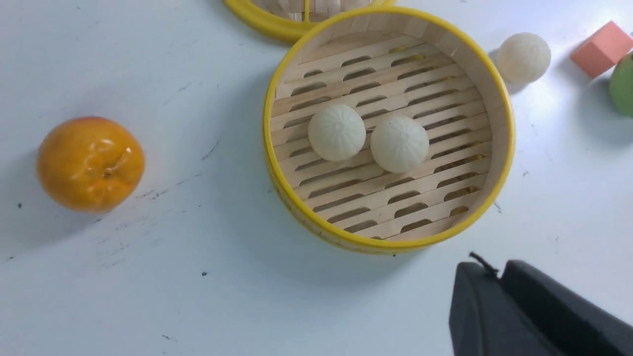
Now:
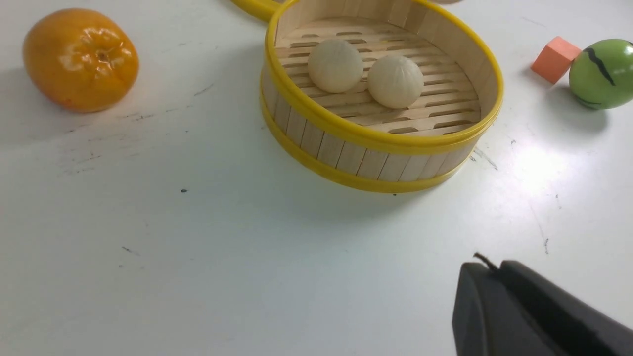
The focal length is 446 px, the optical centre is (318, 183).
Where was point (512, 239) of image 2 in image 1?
hidden
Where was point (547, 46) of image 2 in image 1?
[591, 42]
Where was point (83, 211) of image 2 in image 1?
[125, 304]
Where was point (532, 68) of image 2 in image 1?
[572, 58]
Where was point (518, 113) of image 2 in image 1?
[542, 126]
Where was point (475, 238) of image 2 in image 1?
hidden
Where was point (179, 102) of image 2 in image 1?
[188, 170]
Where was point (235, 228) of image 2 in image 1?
[249, 307]
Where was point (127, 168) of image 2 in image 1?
[153, 255]
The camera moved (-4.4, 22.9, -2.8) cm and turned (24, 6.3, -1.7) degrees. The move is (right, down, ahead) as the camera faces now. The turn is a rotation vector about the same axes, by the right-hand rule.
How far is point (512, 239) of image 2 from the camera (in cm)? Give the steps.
Match in image 1: hidden, so can't triangulate
Depth by eye ≈ 39.4 cm
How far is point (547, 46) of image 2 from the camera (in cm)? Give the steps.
Match in image 1: (591, 42)
Lens distortion: small
Without the rotation = (591, 42) rotated by (-24, -6.3, 1.7) degrees = (520, 243)
Disparity in y = 243 − 46 = 197 px
Pixels from centre = 243 − 183 = 60 px
Depth = (focal length × move down − pixels from centre × move ahead) ÷ disparity = (446 × 22.9 − 60 × (-2.8)) ÷ 197 = (10213.4 − (-168)) ÷ 197 = 10381.4 ÷ 197 = 52.7 cm
